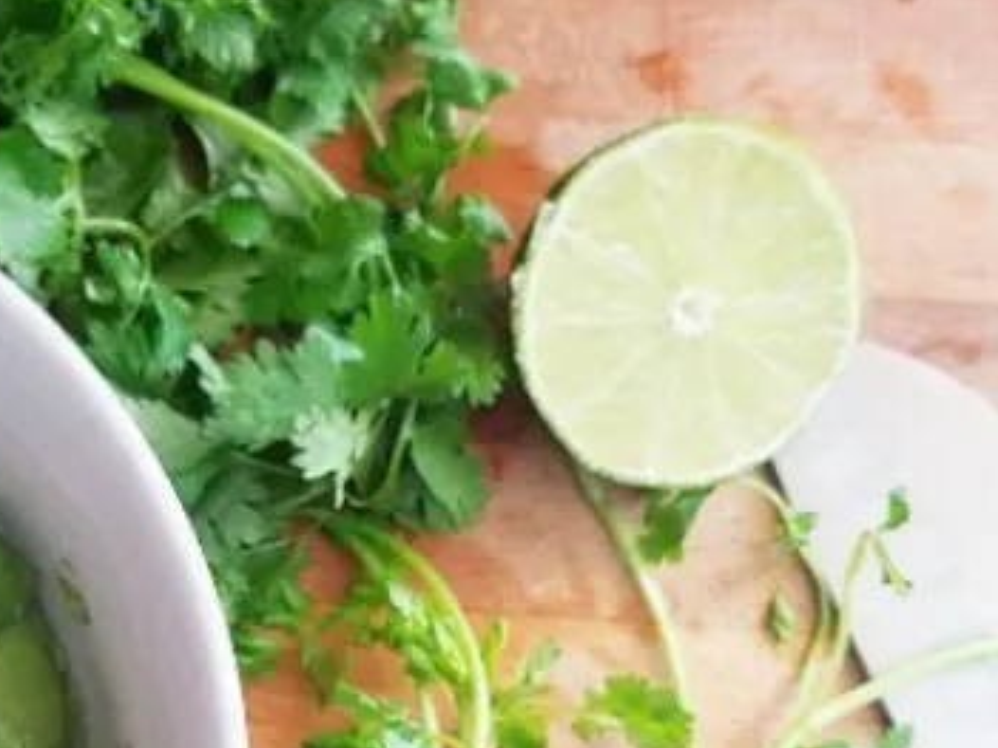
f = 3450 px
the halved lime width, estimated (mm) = 48
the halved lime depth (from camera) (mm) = 495
